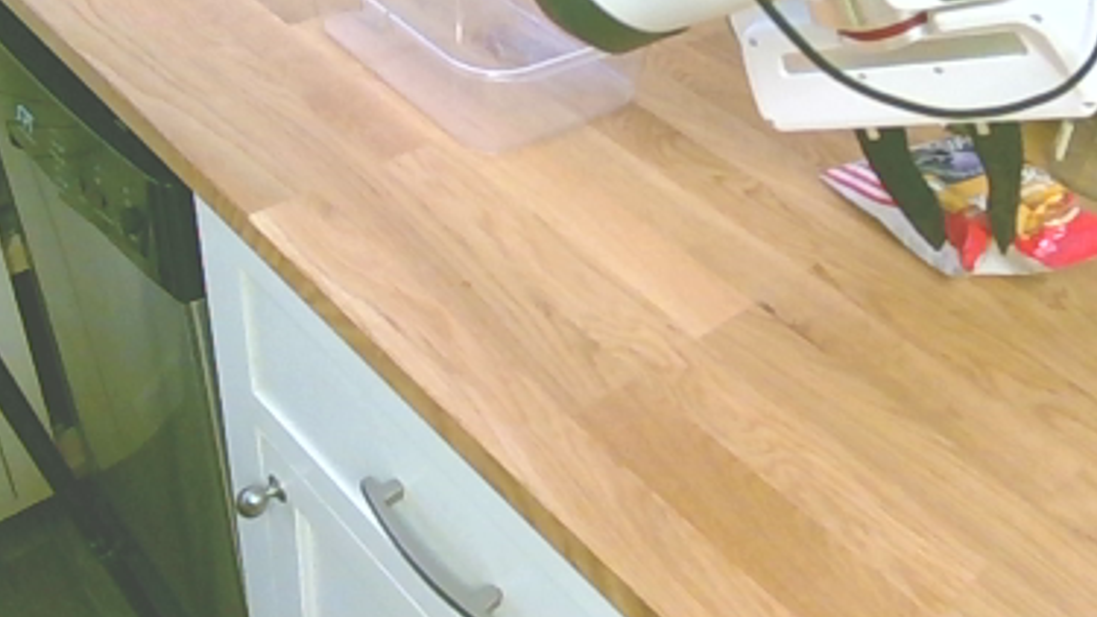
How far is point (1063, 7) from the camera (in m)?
0.532
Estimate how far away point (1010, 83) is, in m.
0.573
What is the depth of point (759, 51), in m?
0.654
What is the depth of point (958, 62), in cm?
58.4
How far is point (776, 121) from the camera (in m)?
0.682
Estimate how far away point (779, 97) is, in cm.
66.9
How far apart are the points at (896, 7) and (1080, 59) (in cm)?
8.8
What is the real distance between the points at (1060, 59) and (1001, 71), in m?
0.031
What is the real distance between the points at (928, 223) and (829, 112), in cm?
9.7
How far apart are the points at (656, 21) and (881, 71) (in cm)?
16.3
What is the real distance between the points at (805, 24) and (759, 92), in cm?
6.2
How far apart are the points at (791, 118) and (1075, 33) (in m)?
0.177
